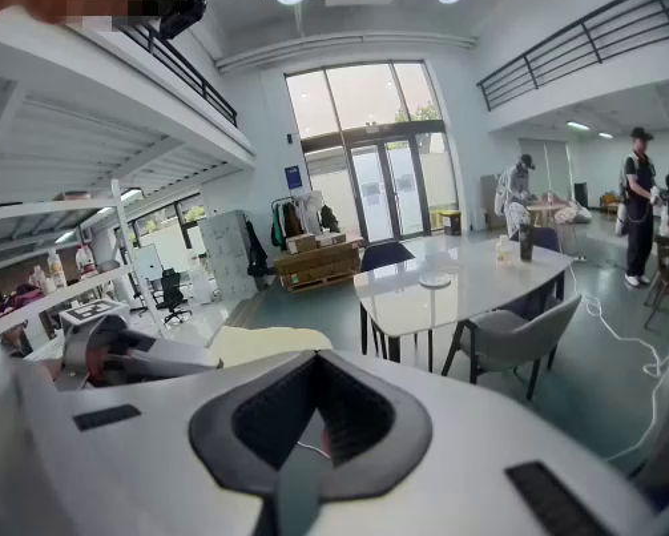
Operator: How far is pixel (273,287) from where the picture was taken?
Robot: Approximately 148.7 in.
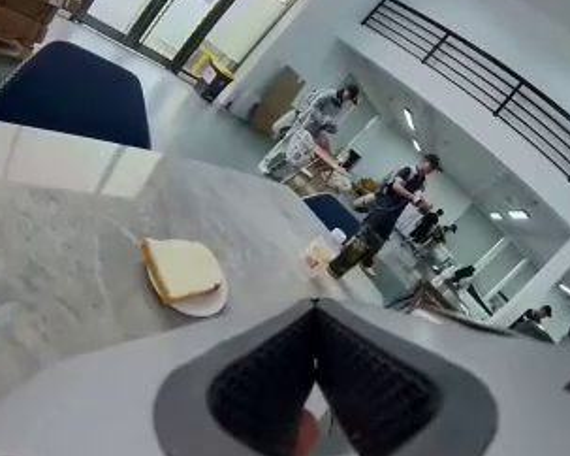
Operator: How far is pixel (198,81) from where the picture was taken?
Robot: Approximately 154.7 in.
